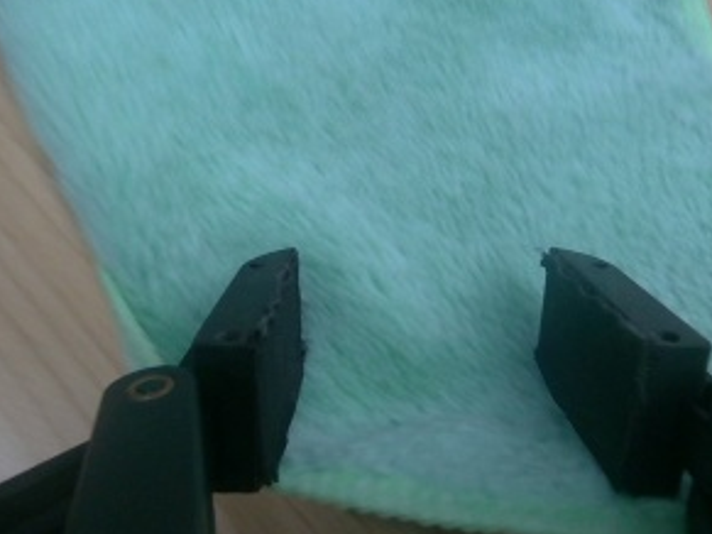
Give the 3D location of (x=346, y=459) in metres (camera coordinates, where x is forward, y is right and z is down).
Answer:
(0.088, -0.002, 0.032)

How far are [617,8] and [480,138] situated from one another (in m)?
0.058

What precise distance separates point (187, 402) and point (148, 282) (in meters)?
0.045

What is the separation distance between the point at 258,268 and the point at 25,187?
0.071 metres

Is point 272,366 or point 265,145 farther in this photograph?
point 265,145

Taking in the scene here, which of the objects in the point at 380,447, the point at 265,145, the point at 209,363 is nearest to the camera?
the point at 209,363

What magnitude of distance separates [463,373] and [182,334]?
0.166 feet

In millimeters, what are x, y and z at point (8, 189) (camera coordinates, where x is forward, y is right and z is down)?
(125, -80, -18)

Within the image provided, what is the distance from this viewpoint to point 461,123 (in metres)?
0.115

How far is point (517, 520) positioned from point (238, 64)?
0.355 ft

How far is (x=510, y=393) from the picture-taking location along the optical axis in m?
0.093

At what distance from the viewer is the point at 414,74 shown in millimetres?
121

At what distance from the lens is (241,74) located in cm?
12.1

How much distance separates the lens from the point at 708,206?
0.105 metres

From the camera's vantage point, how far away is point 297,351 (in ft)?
0.295

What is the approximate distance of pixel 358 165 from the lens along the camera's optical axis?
0.110 metres

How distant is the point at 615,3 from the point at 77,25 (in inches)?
5.28

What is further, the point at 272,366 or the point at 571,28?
the point at 571,28

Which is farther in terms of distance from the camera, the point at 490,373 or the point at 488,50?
the point at 488,50

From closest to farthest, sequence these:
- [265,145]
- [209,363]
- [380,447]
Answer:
[209,363] → [380,447] → [265,145]

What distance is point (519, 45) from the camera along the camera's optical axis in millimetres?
125

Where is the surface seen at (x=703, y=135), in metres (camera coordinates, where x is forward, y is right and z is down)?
(0.114, 0.077, -0.029)

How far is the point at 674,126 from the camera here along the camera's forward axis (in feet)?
0.377
